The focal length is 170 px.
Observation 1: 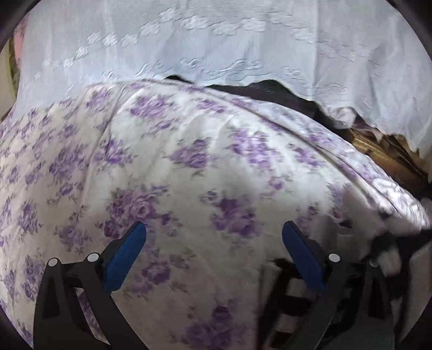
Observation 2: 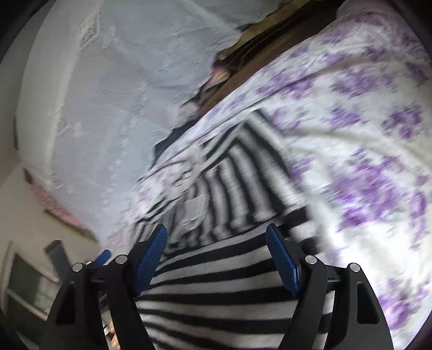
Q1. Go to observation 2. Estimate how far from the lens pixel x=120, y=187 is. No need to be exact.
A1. 79 cm

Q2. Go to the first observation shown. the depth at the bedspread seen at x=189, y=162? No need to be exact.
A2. 17 cm

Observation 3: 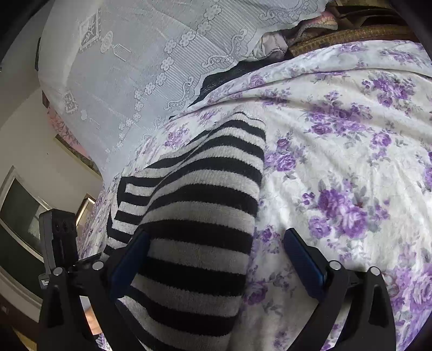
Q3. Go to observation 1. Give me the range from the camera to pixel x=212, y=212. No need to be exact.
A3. 14 cm

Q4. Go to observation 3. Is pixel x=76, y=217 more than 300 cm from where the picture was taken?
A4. nope

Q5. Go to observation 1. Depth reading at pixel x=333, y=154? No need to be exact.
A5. 22 cm

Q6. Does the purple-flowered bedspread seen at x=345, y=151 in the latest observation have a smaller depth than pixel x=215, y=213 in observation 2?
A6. yep

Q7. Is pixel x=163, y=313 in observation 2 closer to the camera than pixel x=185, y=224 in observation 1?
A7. nope

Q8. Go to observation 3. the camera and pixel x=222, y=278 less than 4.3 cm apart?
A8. nope

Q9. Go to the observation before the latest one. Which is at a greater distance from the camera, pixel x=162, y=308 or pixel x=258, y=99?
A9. pixel x=258, y=99

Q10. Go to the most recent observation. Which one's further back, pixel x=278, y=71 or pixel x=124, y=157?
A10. pixel x=124, y=157

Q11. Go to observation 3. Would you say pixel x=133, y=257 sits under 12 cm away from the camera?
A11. yep

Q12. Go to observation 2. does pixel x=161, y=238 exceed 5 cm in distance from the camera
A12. yep

